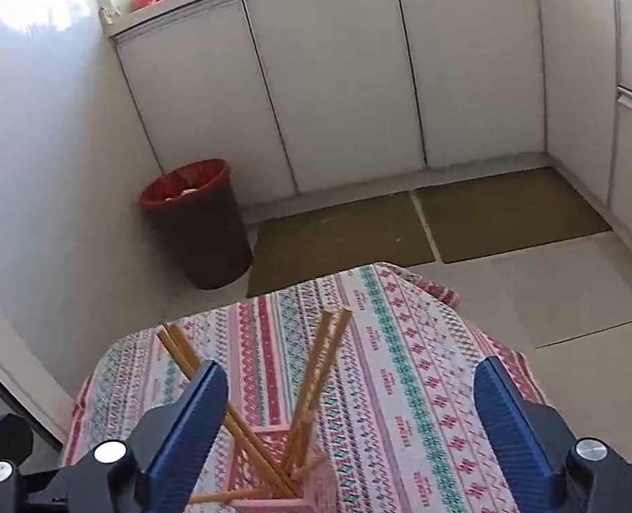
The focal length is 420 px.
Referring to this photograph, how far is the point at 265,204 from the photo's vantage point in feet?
4.383

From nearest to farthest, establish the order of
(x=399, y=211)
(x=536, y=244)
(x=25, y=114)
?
(x=25, y=114) < (x=536, y=244) < (x=399, y=211)

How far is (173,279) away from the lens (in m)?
1.211

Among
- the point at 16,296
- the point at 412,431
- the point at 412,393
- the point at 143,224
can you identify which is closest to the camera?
the point at 412,431

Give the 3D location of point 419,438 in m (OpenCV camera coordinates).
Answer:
(0.103, 0.188, 0.396)

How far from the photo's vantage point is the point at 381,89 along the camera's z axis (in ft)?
3.609

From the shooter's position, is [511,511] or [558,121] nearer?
[511,511]

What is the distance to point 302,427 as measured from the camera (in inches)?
12.66

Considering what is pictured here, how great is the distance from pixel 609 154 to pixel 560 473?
1.018 meters

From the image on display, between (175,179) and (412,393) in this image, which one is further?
(175,179)

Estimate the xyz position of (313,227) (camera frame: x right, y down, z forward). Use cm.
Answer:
(-0.8, -9.0, 129.5)

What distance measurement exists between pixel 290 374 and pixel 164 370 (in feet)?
0.653

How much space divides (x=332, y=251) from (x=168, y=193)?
1.643 feet

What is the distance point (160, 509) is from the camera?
0.227 feet

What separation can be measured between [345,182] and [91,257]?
30.26 inches

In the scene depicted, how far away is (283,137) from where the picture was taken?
1.195 m

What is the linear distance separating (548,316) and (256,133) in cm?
91.0

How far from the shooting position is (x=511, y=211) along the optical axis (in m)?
1.100

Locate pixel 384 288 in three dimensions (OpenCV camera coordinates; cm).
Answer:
(9.7, 4.5, 58.9)

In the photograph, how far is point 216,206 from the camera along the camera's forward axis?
104.9cm

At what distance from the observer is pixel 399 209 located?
4.122ft

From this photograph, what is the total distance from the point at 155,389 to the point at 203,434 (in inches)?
20.13
